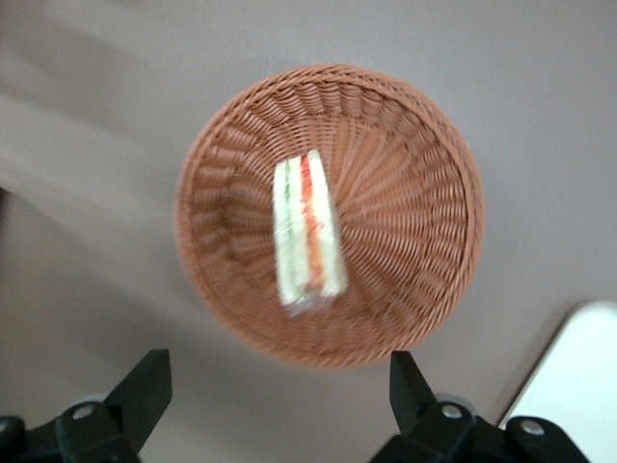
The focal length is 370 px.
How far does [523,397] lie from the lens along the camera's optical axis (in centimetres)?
43.3

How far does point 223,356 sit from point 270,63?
0.338m

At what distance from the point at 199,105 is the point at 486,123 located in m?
0.297

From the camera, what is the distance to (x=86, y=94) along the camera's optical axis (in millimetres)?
399

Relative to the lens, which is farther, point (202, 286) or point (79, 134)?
point (79, 134)

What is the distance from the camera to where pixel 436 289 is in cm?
37.2

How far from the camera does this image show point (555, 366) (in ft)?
1.392

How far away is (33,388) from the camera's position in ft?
1.594

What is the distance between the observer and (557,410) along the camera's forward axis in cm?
43.6

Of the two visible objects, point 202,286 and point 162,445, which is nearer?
point 202,286

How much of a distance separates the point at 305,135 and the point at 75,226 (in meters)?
0.288

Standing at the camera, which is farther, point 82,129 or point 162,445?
point 162,445

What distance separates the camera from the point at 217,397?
1.539 feet

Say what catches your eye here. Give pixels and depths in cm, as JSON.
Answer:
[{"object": "basket", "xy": [424, 174], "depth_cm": 37.8}]

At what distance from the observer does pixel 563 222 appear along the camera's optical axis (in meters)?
0.392

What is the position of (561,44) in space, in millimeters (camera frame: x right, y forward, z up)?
(240, 356, 183)

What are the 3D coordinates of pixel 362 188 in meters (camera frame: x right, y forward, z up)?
(0.052, 0.379, 0.049)

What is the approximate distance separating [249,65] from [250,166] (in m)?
0.102
